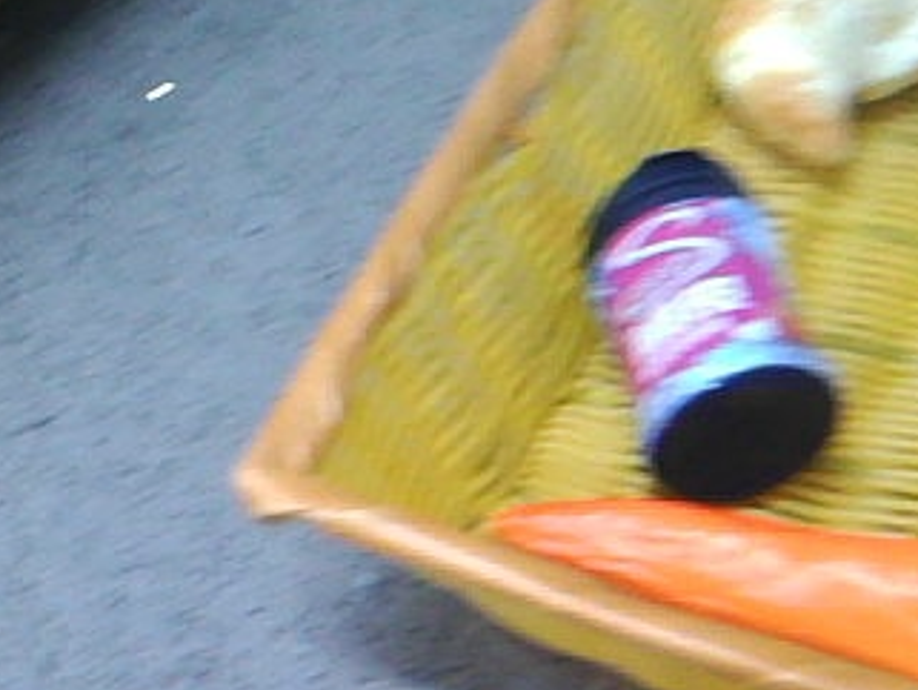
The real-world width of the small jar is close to 4.0 centimetres.
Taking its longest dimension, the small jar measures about 9.0 centimetres.
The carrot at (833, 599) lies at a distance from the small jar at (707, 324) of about 7.2 centimetres.
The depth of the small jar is 32.8 centimetres.
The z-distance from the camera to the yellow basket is 34.1 centimetres.
